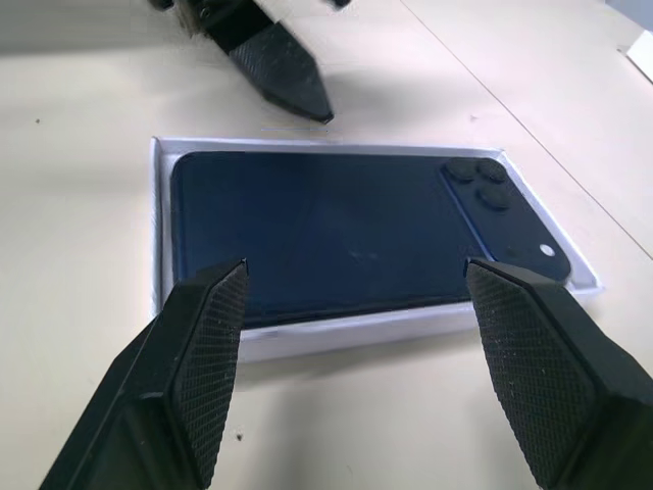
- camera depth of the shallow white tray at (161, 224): 15.4 centimetres
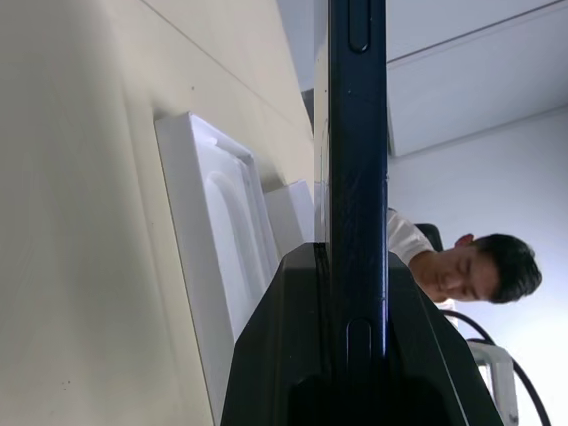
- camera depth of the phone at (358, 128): 6.2 centimetres
